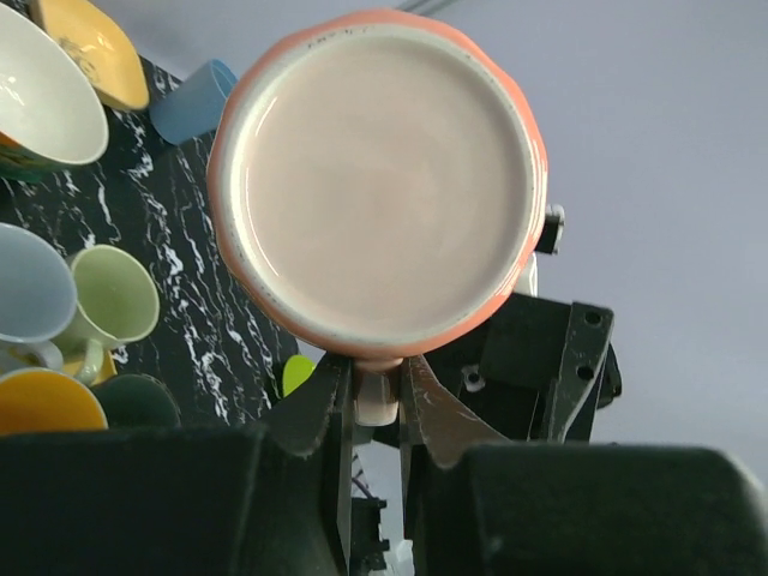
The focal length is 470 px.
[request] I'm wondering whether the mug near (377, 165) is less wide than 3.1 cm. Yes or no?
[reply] no
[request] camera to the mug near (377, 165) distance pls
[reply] 105 mm
